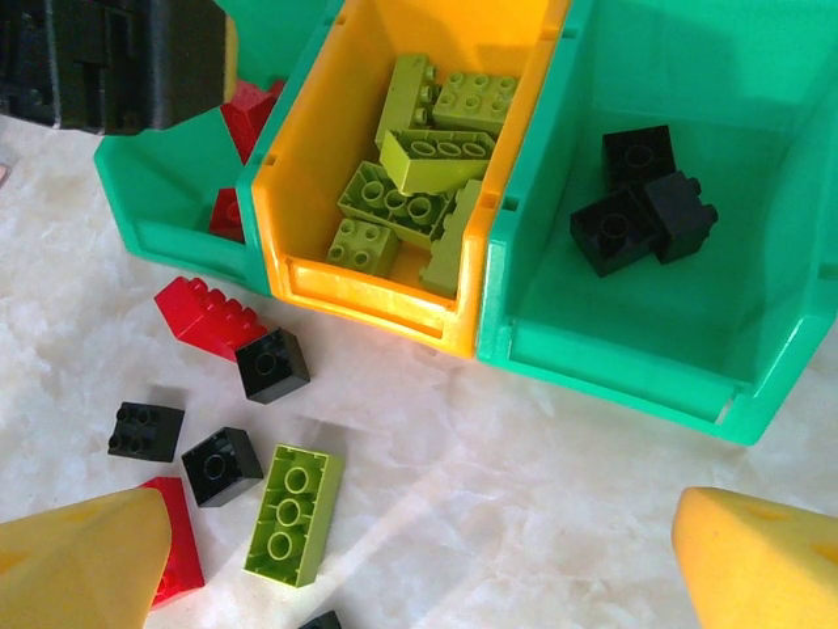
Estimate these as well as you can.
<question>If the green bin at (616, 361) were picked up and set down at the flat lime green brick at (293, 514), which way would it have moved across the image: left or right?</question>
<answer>Left</answer>
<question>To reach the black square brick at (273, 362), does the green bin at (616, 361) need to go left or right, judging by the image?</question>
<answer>Left</answer>
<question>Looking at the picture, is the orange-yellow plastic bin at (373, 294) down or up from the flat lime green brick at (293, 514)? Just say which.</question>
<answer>Up</answer>
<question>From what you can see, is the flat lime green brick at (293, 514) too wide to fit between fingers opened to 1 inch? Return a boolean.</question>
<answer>True</answer>
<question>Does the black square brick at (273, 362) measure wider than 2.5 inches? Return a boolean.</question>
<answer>False</answer>
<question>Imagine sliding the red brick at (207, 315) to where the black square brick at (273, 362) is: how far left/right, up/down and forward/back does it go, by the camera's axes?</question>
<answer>Right: 1.1 inches, then down: 1.0 inches, then forward: 1.0 inches</answer>
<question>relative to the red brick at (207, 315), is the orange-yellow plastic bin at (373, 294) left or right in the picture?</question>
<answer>Right</answer>
